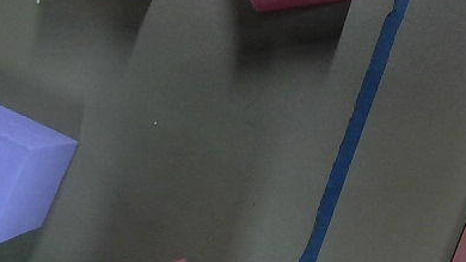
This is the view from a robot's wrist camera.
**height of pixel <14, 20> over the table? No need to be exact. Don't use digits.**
zero millimetres

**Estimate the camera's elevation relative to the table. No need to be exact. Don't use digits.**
three hundred forty-four millimetres

